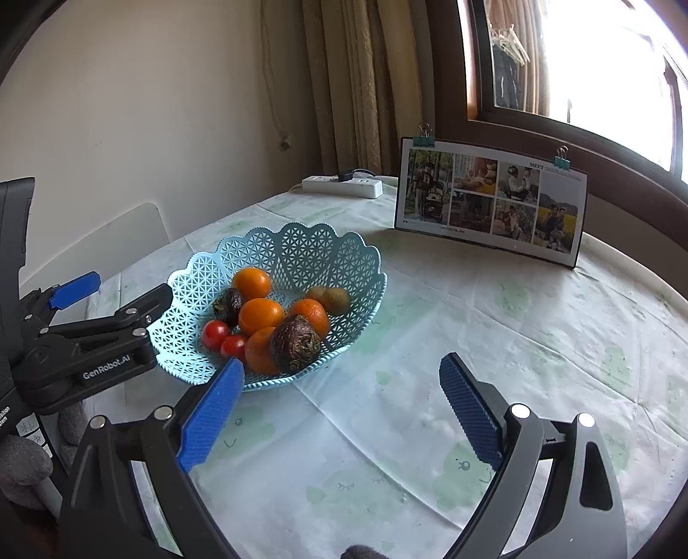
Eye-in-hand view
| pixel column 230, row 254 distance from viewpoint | 29 centimetres |
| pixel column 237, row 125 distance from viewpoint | 68 centimetres |
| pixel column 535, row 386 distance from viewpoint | 16 centimetres |
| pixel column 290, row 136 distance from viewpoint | 81 centimetres |
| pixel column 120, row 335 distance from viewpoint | 9 centimetres |
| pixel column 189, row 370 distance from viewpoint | 17 centimetres |
